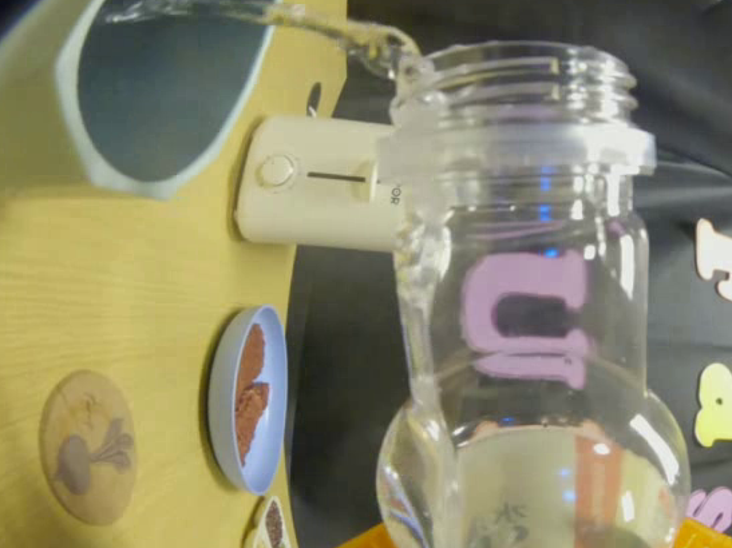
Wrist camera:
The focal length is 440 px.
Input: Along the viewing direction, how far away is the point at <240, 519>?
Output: 0.37 m
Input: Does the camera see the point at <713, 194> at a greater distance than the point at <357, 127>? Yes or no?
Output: yes
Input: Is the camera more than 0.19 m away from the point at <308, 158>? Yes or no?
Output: yes
